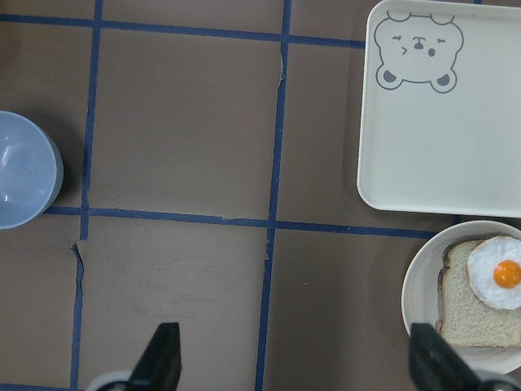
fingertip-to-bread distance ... 41 centimeters.
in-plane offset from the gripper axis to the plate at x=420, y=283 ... Right by 19 centimeters, down by 9 centimeters.
